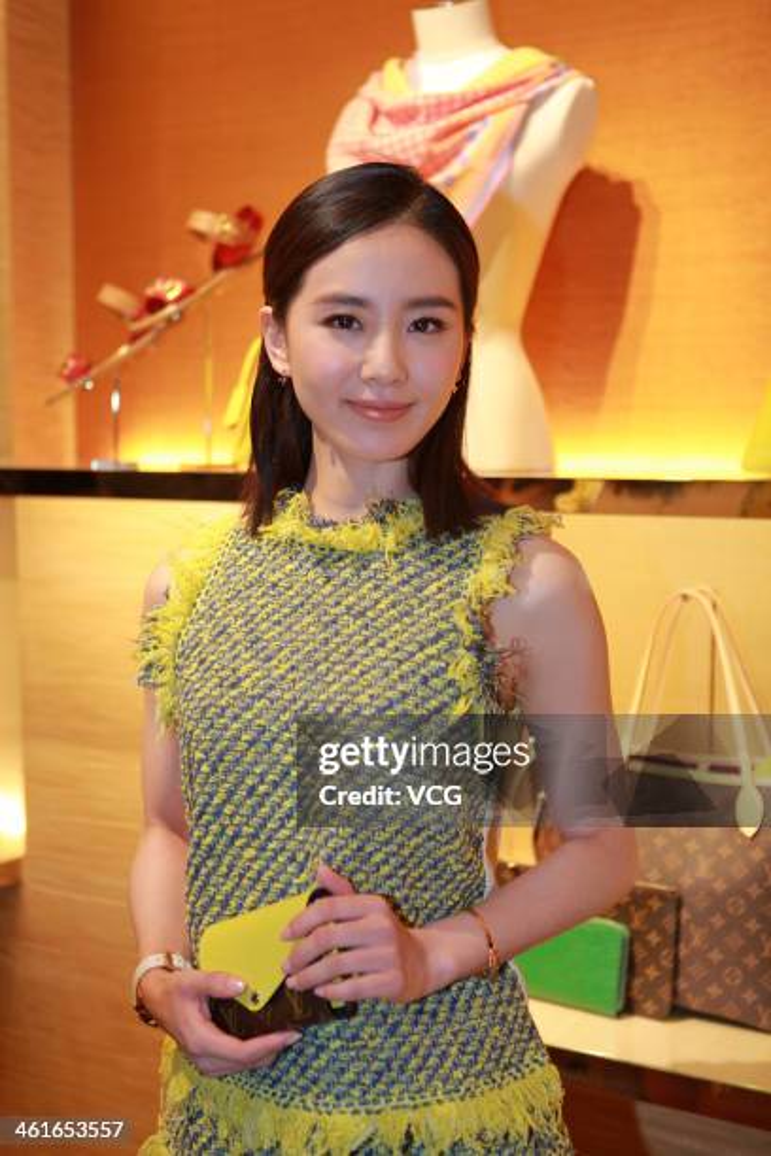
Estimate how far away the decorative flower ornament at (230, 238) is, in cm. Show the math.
Opposite edges: (186, 228), (263, 228)
Physical span ~ 10.7 cm
Apparent span = 263 - 186 = 77 px
Focal length ~ 1320 px
Depth = focal length * physical span / apparent span = 1320 * 10.7 / 77 = 183.4 cm
